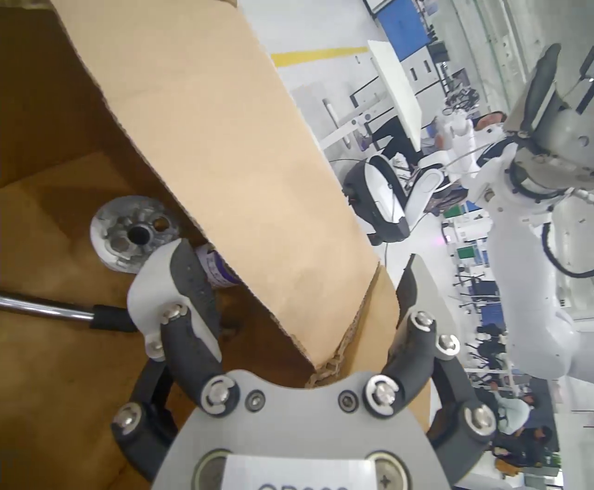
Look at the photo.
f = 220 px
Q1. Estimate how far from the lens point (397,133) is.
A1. 2.09 metres

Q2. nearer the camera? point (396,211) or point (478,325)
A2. Point (396,211)

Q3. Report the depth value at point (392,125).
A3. 2.13 metres

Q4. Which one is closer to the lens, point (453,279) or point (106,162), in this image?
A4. Point (106,162)

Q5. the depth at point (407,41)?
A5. 5.60 metres

